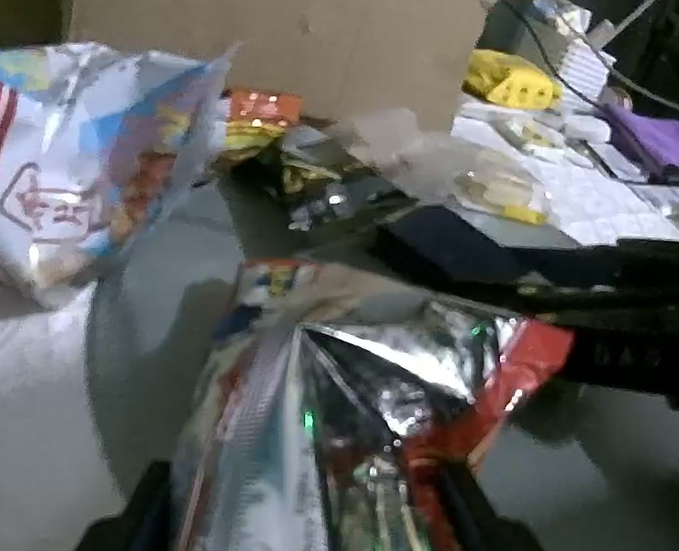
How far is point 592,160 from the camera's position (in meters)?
0.52

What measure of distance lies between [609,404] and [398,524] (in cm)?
16.3

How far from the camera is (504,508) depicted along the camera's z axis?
148 mm

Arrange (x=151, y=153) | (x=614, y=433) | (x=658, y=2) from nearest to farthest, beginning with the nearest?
1. (x=151, y=153)
2. (x=614, y=433)
3. (x=658, y=2)

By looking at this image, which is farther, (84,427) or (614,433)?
(614,433)

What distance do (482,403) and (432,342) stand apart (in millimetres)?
18

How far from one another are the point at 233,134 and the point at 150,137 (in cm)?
9.5

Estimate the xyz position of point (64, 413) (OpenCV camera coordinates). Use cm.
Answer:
(-7.7, 3.7, 12.7)

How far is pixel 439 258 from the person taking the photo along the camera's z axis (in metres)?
0.22

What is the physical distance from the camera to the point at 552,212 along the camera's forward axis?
0.36 meters

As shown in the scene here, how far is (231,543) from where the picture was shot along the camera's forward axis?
7.9cm

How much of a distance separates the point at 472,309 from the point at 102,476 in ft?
0.34

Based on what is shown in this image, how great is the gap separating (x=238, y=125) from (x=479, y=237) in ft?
0.40

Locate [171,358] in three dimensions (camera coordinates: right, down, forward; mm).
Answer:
(-53, 25, 155)

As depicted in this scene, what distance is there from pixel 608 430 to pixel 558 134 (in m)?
0.45

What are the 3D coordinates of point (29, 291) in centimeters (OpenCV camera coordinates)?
(-8.3, 0.2, 12.2)

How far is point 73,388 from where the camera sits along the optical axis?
0.14 metres

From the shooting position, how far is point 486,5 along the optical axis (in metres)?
0.32

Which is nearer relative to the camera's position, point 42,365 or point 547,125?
point 42,365

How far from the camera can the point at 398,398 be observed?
0.11 metres

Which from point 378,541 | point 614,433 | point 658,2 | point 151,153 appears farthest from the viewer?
point 658,2

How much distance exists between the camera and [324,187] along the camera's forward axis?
0.20m

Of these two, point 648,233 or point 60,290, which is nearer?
point 60,290
